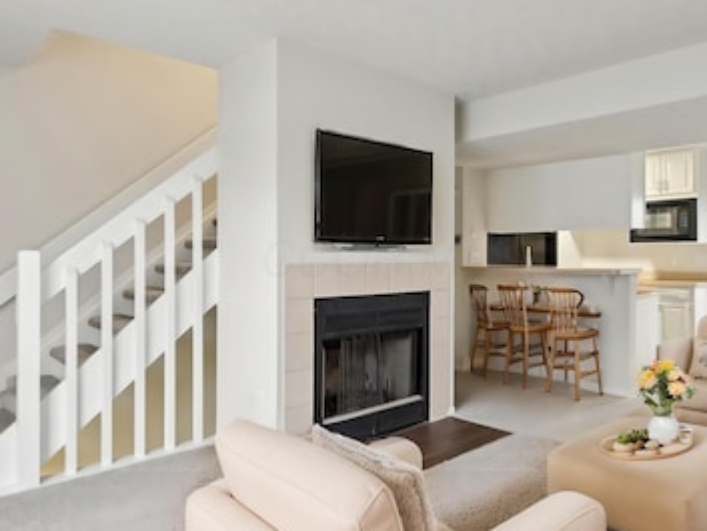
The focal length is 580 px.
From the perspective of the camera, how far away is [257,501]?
4.56ft

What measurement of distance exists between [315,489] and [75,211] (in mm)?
3848

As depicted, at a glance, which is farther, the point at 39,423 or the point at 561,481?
the point at 39,423

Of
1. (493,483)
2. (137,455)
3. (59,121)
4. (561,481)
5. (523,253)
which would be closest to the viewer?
(561,481)

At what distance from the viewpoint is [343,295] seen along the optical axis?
3.76 m

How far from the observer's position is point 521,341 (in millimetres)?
5456

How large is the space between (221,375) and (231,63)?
204 centimetres

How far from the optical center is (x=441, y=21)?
311 cm

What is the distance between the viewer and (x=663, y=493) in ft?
6.52

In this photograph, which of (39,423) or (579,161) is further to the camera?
(579,161)

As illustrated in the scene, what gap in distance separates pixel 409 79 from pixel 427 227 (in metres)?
1.06

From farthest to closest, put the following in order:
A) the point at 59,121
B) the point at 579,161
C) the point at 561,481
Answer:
the point at 579,161, the point at 59,121, the point at 561,481

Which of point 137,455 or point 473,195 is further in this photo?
point 473,195

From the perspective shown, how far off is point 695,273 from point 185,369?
18.5 ft

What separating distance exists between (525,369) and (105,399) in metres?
3.40

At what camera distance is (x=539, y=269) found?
5450 millimetres

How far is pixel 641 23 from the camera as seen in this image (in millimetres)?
3050

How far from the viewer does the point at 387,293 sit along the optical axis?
4.00 m

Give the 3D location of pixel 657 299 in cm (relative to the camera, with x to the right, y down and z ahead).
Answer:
(305, 34, 559)

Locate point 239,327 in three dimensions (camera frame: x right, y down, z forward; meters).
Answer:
(-0.70, 0.39, 3.69)

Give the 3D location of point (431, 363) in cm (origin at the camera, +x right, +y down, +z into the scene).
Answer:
(60, 73, 428)

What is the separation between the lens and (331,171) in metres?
3.59

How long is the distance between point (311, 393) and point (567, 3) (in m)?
2.61
